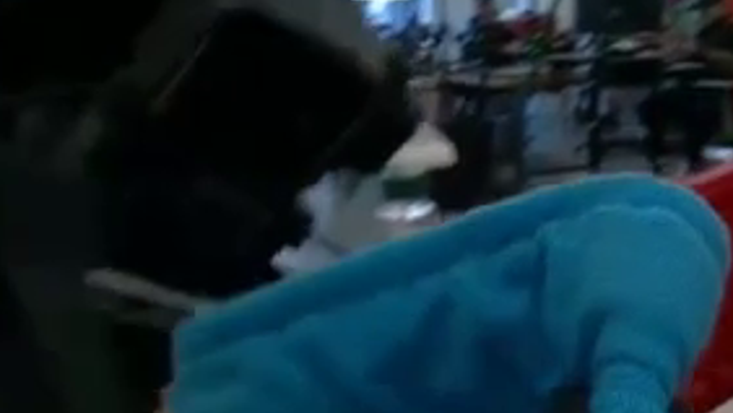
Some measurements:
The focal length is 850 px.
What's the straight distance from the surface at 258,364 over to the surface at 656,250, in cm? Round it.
7
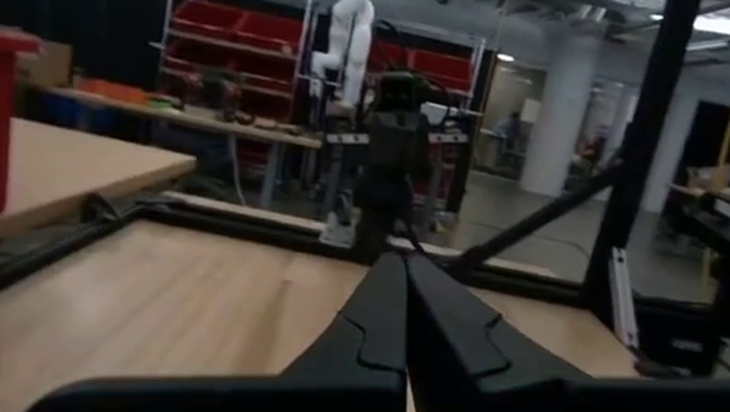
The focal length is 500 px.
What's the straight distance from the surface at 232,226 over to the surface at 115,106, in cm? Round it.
305
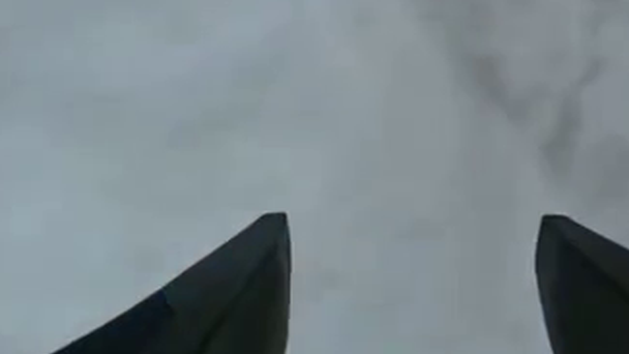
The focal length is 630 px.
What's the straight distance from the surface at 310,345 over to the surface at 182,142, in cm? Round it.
9
